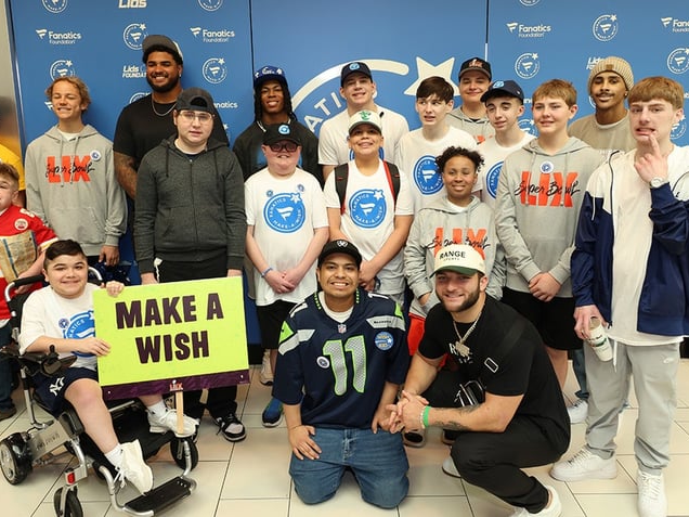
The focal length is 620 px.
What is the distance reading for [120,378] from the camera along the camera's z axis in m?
2.78

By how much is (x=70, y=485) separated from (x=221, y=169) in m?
1.68

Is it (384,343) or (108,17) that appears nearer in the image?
(384,343)

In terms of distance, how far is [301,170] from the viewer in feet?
11.6

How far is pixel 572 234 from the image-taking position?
3162 millimetres

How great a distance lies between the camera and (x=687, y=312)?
2637 millimetres

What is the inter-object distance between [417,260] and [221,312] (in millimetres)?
1067

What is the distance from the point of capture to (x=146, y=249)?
330 centimetres

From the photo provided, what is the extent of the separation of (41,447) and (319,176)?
2178 mm

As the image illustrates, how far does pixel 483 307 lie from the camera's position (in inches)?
103

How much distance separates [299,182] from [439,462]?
166 centimetres

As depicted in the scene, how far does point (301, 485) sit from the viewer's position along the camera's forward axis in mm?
2801

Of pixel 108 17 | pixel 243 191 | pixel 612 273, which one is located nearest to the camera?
pixel 612 273

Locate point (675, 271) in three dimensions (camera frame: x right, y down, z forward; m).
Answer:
(1.36, 0.05, 2.58)

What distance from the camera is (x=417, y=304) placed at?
335 cm

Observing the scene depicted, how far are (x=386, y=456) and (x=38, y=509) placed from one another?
1.59 metres

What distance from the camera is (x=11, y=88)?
4.16 meters

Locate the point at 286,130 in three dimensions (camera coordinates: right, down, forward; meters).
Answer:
(-0.32, -0.70, 3.38)

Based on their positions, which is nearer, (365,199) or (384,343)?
(384,343)

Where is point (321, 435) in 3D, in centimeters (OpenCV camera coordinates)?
(-11, 82, 289)

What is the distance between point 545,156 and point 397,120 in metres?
1.06

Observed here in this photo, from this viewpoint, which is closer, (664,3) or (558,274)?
(558,274)

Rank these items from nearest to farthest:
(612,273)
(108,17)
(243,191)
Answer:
(612,273) → (243,191) → (108,17)
